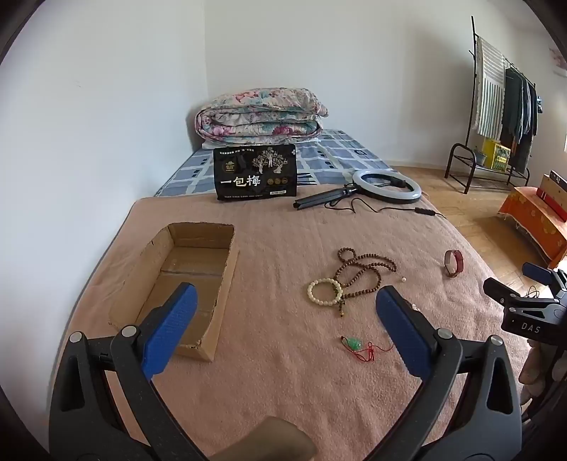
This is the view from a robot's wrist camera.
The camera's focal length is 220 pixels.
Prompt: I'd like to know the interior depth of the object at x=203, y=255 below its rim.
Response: 5.5 centimetres

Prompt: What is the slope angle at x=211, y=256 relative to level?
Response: 1°

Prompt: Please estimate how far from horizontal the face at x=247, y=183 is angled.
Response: 70°

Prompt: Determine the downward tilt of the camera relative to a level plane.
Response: 36°

